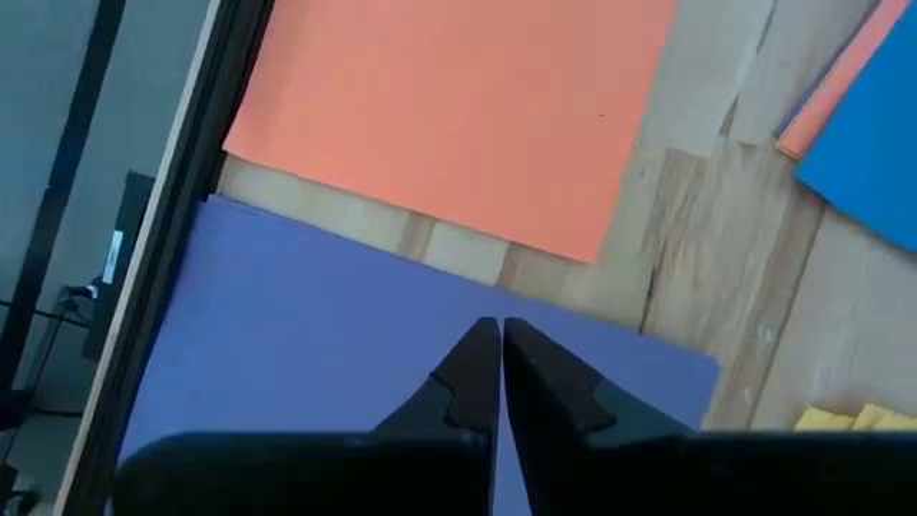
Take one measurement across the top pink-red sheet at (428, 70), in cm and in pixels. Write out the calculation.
True size ~ 23.1 cm
Edges: (269, 22), (636, 134)
Apparent size = sqrt((636 - 269)**2 + (134 - 22)**2) = 384 px
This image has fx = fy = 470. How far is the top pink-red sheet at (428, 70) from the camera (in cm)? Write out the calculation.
Distance from the camera = focal length * true size / apparent size = 470 * 23.1 / 384 = 28.3 cm
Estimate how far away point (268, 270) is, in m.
0.28
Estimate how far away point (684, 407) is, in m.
0.24
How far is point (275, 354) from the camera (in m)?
0.28
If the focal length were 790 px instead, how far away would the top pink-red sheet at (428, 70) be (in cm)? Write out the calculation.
Distance from the camera = focal length * true size / apparent size = 790 * 23.1 / 384 = 47.5 cm
